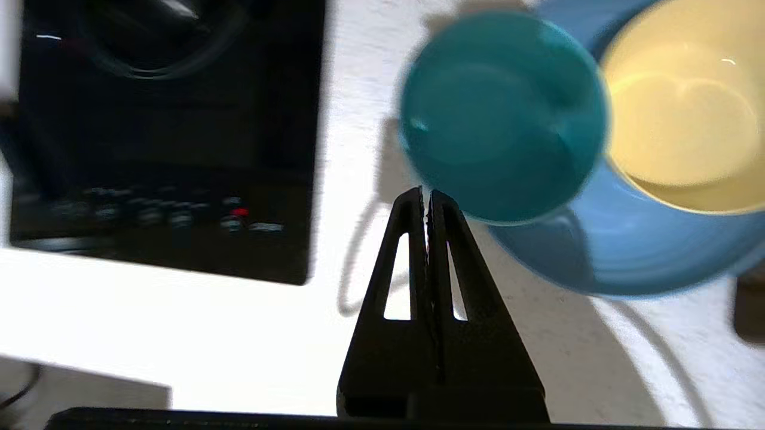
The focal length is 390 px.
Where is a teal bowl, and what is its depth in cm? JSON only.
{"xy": [503, 124], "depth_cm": 25.3}
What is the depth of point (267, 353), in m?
0.312
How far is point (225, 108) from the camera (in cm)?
31.3
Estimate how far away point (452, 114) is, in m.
0.253
